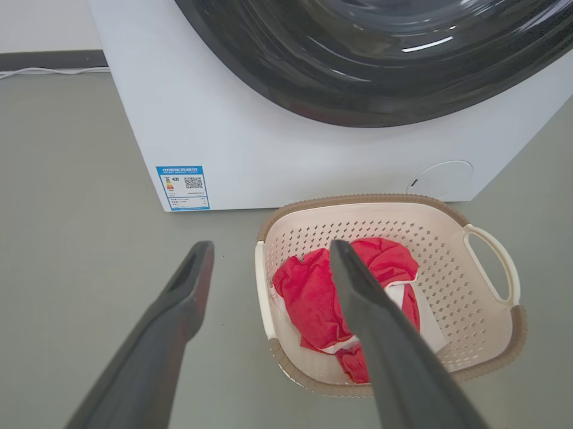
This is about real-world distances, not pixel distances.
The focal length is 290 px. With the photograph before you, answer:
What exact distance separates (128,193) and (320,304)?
16.87 inches

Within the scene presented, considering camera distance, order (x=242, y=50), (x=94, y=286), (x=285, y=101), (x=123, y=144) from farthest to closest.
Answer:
(x=123, y=144), (x=94, y=286), (x=285, y=101), (x=242, y=50)

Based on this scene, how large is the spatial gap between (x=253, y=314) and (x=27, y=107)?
79.4cm

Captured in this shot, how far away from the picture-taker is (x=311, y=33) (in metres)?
0.293

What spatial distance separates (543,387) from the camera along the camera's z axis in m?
0.438

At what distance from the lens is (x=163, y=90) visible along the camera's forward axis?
13.05 inches

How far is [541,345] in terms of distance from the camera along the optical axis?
0.472 m

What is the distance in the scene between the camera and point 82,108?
2.333 feet

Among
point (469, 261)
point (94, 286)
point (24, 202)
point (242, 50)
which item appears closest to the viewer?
point (242, 50)

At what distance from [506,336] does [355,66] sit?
356 millimetres

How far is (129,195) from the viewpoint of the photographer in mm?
569

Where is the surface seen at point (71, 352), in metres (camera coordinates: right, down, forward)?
(-0.313, 0.202, 0.409)

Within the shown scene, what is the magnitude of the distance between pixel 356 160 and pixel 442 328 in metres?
0.280

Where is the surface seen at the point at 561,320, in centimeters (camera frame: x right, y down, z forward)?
(47.0, 18.3, 49.9)

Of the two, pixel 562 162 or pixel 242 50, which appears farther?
pixel 562 162

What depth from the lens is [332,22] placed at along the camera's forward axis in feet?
0.963

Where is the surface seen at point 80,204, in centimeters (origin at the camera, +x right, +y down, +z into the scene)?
(-40.4, -2.0, 55.0)

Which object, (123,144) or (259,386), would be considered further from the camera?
(123,144)

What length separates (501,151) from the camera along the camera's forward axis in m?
0.491

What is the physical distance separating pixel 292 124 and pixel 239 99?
0.260 feet

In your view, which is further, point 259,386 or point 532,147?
point 532,147

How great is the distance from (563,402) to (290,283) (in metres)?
0.442

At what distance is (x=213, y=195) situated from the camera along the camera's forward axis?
0.501 metres
